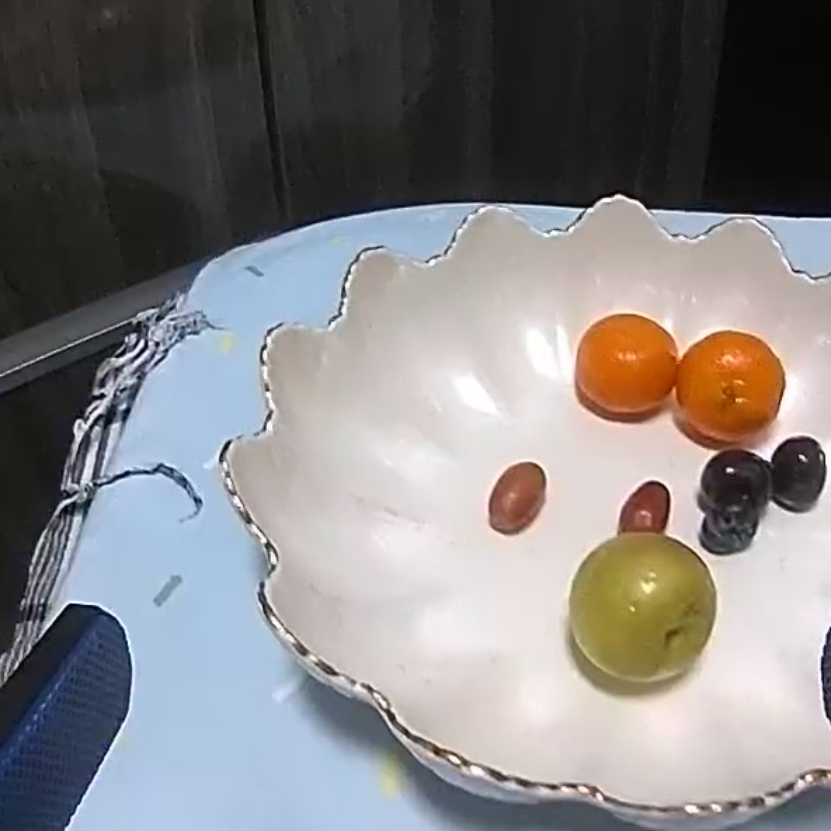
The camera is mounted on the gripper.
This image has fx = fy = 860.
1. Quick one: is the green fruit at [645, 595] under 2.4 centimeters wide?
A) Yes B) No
B
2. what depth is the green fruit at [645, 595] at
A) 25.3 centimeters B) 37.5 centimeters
A
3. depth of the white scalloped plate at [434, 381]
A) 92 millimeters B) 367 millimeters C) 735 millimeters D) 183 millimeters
B
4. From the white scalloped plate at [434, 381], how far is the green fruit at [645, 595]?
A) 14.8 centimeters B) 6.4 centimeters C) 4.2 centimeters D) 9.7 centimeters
A
